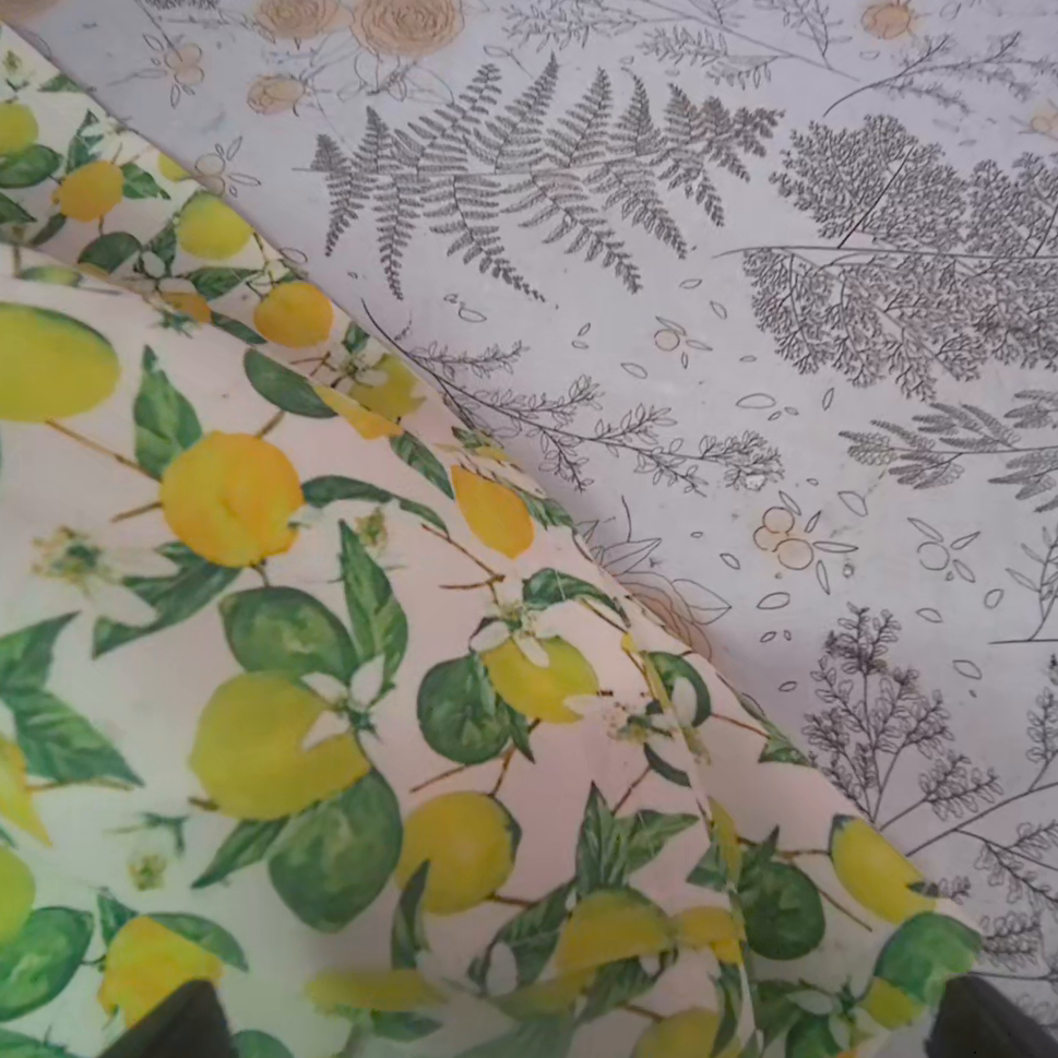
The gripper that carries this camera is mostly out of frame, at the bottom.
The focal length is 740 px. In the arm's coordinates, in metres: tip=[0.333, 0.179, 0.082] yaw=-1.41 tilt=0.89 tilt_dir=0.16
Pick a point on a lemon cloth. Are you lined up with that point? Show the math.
Lemon cloth: at (90, 666)
Spot straight below the gripper: (583, 1003)
Error right in the picture ~ -0.074 m
Error up in the picture ~ 0.043 m
Picture right, in the arm's axes = (cos(yaw), sin(yaw)) = (cos(-1.41), sin(-1.41)) = (0.160, -0.987)
Picture up, in the arm's axes = (-sin(yaw), cos(yaw)) = (0.987, 0.160)
Move = error right * picture right + error up * picture up = -0.074 * (0.160, -0.987) + 0.043 * (0.987, 0.160) = (0.031, 0.080) m
Target = tip + move = (0.333, 0.179) + (0.031, 0.080) = (0.364, 0.259) m
Length of the move = sqrt(0.031**2 + 0.080**2) = 0.086 m
Lined up (within 0.02 m)? 0.086 >= 0.02, so no
